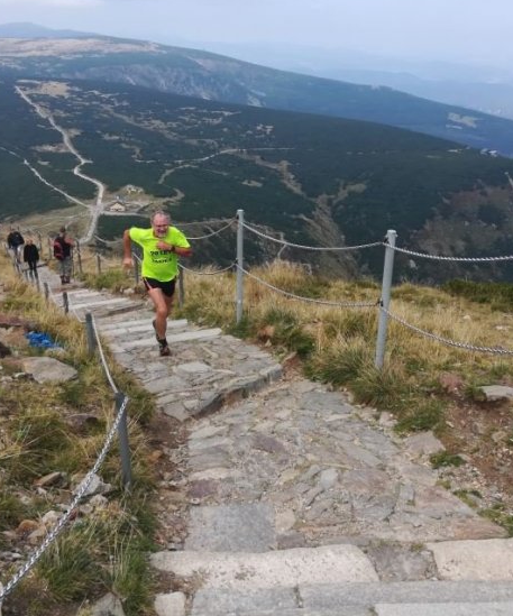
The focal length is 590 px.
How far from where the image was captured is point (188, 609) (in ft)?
9.96

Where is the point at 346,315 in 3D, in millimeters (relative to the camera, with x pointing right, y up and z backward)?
(1180, -107, -7812)

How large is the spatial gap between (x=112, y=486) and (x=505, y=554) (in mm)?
2564

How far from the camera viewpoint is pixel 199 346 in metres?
8.08

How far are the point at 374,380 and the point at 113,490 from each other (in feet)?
10.1

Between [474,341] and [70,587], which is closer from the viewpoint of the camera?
[70,587]

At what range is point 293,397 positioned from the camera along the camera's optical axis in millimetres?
6371

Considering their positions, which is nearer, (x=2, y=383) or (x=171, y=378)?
(x=2, y=383)

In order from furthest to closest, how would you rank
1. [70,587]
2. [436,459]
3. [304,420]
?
[304,420], [436,459], [70,587]

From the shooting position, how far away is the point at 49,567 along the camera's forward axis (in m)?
2.92

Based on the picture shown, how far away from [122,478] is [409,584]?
197cm

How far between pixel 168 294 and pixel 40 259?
19.4 m

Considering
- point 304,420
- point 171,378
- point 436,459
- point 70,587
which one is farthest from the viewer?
point 171,378

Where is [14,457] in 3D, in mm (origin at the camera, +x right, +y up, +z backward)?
(-1657, -1021, -3987)

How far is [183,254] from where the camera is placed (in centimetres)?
778

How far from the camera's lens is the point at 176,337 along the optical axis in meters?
8.56

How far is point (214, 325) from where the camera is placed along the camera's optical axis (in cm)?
909

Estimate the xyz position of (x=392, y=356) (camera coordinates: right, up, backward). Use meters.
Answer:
(1.49, -0.53, -6.52)

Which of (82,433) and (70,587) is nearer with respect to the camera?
(70,587)

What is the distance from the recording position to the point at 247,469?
496 cm

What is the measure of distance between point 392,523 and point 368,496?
358mm

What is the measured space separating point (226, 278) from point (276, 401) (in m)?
7.10

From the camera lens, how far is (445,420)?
5451 mm
